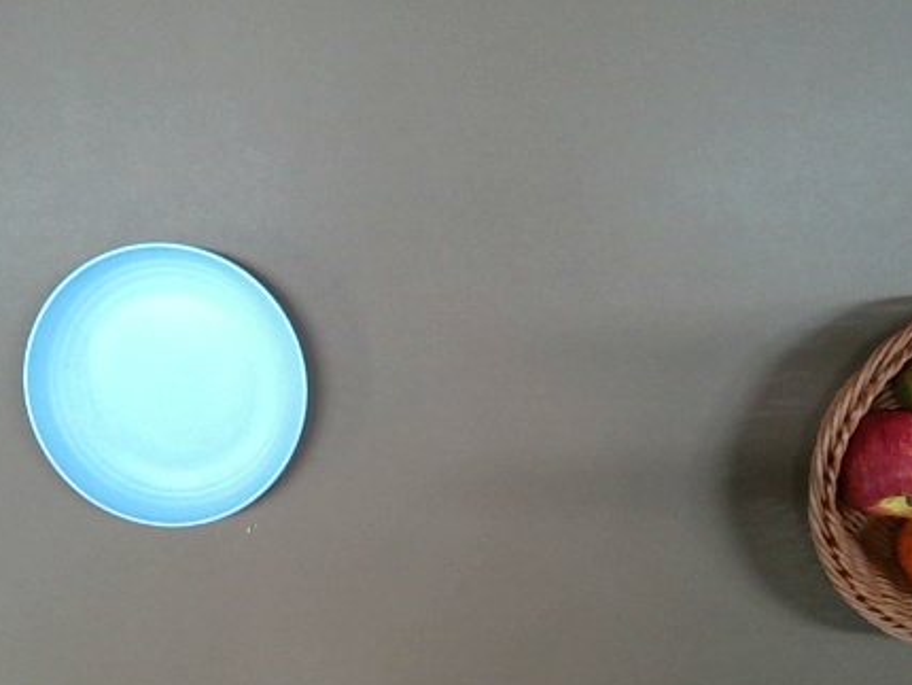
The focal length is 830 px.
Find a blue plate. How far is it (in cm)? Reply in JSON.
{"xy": [162, 363], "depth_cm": 58.4}
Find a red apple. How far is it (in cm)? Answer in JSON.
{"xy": [902, 469], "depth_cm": 50.6}
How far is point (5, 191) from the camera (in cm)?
56.8
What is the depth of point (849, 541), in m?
0.57
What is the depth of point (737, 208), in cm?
55.3
